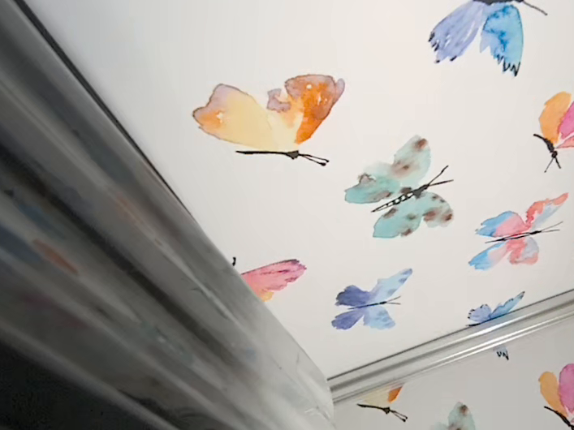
Question: The spot at pixel (547,150) and the spot at pixel (488,330): how much farther off is the second one? [cm]
Answer: 26.1

Question: Not the pixel distance, the real one: how far is the spot at pixel (403,202) from the spot at pixel (408,333)? [cm]
Answer: 28.3

Question: how far is the spot at pixel (66,18) from the spot at pixel (547,150) in real life
[cm]
Answer: 44.7

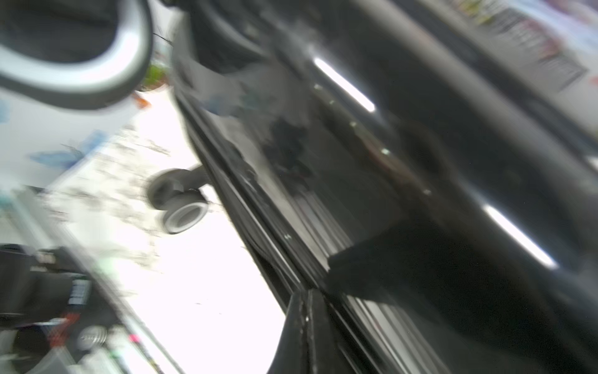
Question: Not the pixel distance, the real one: how far is the spot at pixel (59,359) from the spot at pixel (75,256)? [cm]
Answer: 15.8

Question: how far is the spot at pixel (212,251) from the spot at pixel (172,326) in real life
[cm]
Answer: 11.5

